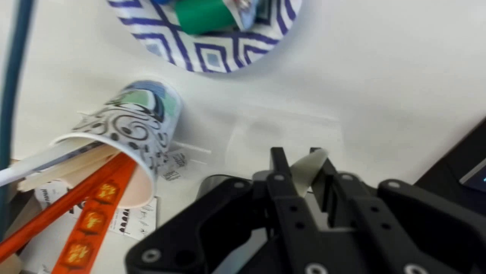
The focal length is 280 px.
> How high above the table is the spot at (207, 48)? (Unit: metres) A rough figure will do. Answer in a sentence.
The spot at (207, 48) is 0.02 meters above the table.
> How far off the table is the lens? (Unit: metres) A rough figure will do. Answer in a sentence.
The camera is 0.24 meters above the table.
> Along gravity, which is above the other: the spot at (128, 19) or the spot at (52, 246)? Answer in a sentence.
The one that's higher is the spot at (52, 246).
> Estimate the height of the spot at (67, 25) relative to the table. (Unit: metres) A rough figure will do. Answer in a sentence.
Relative to the table, the height of the spot at (67, 25) is 0.00 meters.
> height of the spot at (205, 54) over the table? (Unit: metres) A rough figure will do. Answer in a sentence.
Measured up from the table, the spot at (205, 54) is at 0.03 meters.
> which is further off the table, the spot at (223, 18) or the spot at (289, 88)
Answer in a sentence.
Of the spot at (223, 18) and the spot at (289, 88), the spot at (223, 18) is higher.
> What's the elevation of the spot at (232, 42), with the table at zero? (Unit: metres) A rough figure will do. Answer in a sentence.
Measured up from the table, the spot at (232, 42) is at 0.02 meters.
